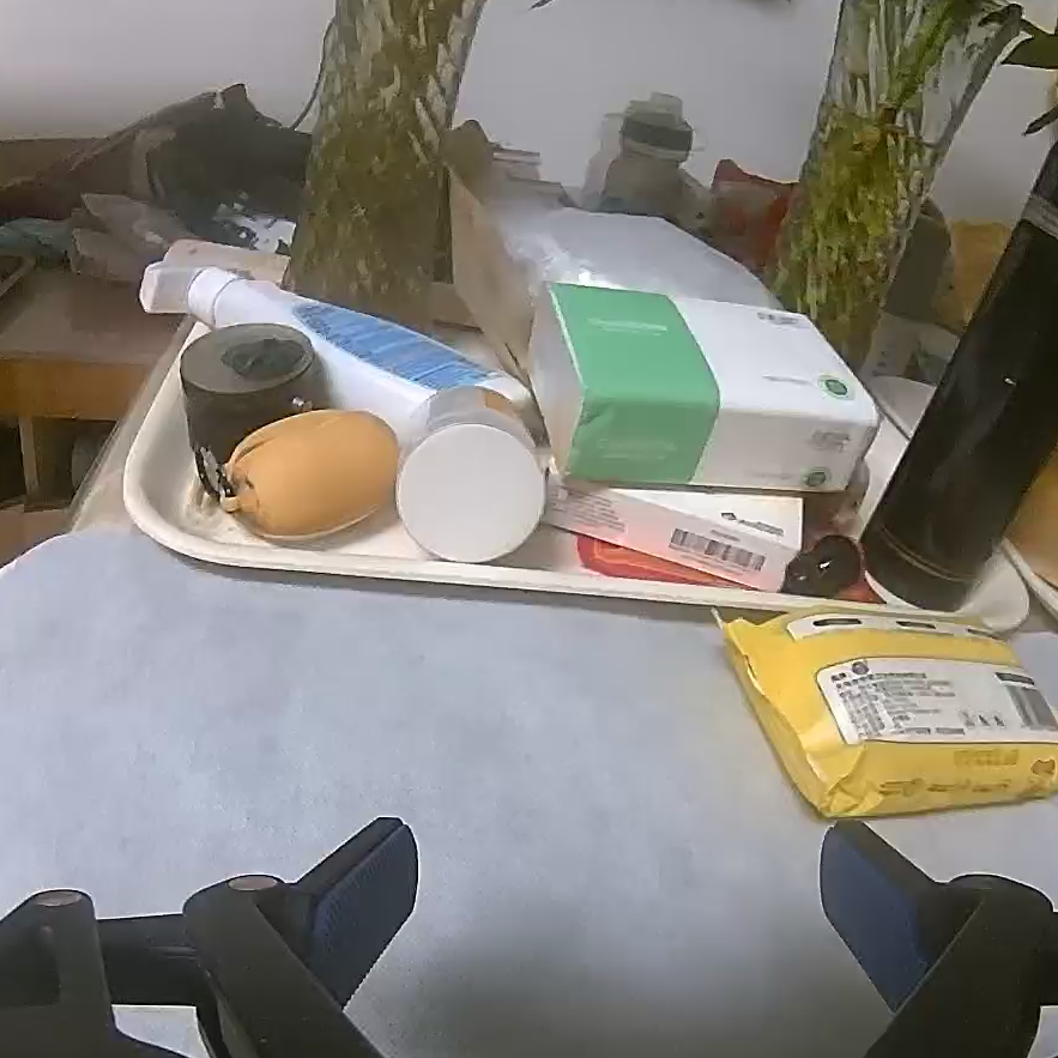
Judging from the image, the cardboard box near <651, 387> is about 0.147 m long.
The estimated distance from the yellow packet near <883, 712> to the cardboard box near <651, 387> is 0.147 m.
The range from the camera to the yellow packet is 0.286 m.
